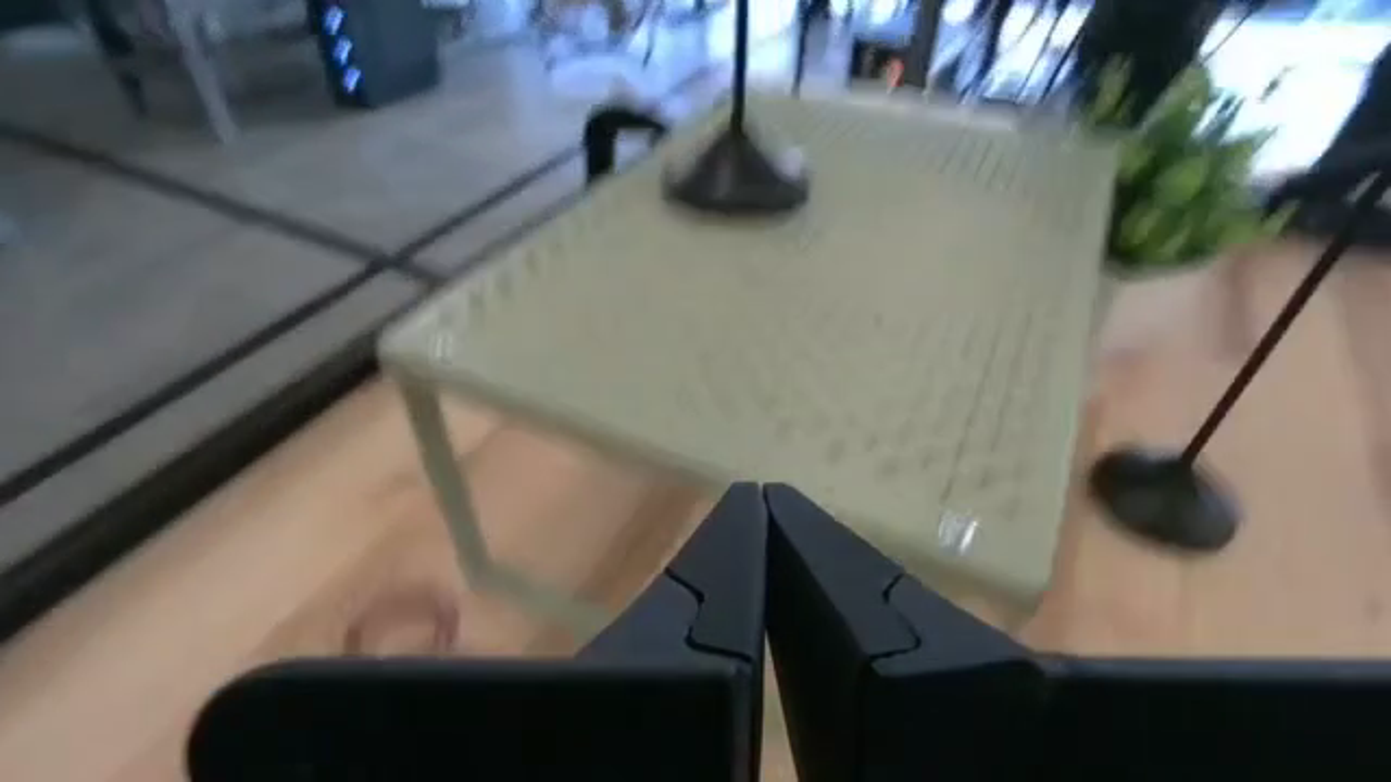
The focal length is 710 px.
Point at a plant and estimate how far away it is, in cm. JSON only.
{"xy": [1185, 209], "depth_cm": 37.1}
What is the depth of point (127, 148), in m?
2.886
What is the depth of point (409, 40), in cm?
331.1
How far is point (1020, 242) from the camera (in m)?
0.296
